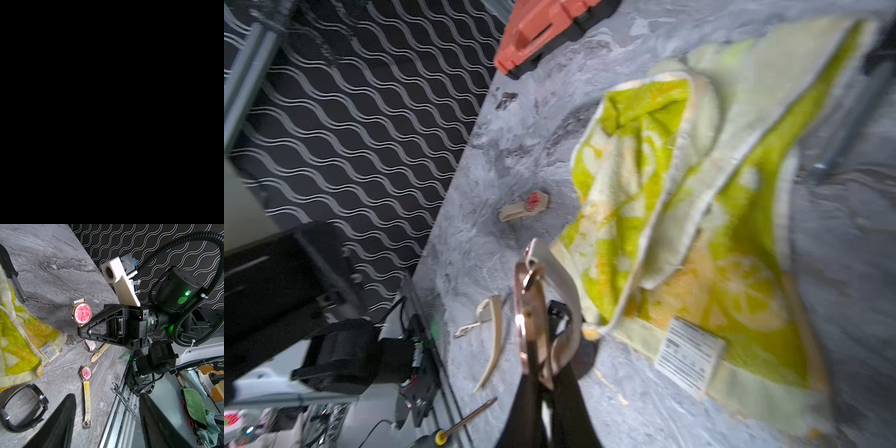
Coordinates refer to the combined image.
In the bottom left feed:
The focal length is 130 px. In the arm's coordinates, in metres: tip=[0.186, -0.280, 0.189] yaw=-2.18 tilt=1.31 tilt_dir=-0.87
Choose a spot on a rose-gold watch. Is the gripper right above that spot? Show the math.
Rose-gold watch: at (83, 313)
Going straight down, the gripper lands at: (32, 425)
Offset right in the image ≈ -0.015 m (measured parallel to the ground, though from here the point appears right of the landing spot)
Offset up in the image ≈ 0.116 m
Image right, in the arm's axes = (cos(yaw), sin(yaw)) = (cos(-2.18), sin(-2.18)) = (-0.572, -0.820)
Image up, in the arm's axes = (-sin(yaw), cos(yaw)) = (0.820, -0.572)
Move = offset right × image right + offset up × image up = -0.015 × (-0.572, -0.820) + 0.116 × (0.820, -0.572) = (0.104, -0.054) m
Goal = tip + move = (0.186, -0.280) + (0.104, -0.054) = (0.290, -0.334) m
Distance to move = √(0.104² + (-0.054)²) = 0.117 m
Lined up (within 0.02 m)? 0.117 ≥ 0.02, so no
